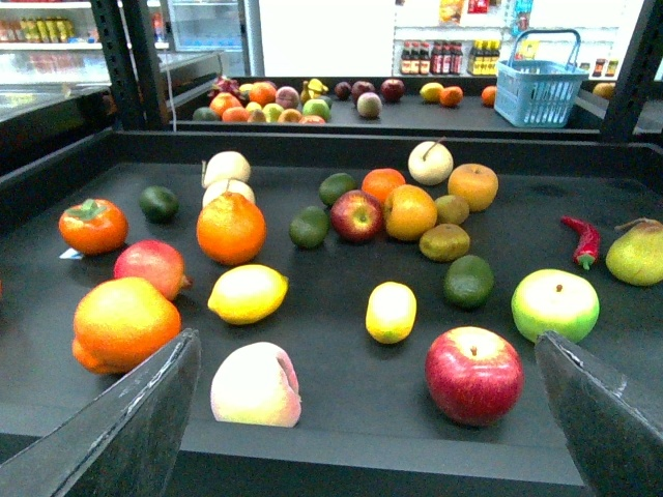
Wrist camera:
Which side of the pale peach at (256, 386) would I tap, right or left as seen in the image, to move it closer to the red apple at (473, 374)?
A. left
B. right
A
Suppose the pale peach at (256, 386) and the red apple at (473, 374) switched positions. On which side of the pale peach at (256, 386) would the red apple at (473, 374) then be, right or left?
A. left
B. right
A
To slide the green apple at (554, 304) away from the centre of the photo, which side of it should you push on, right or left?
A. left
B. right
A
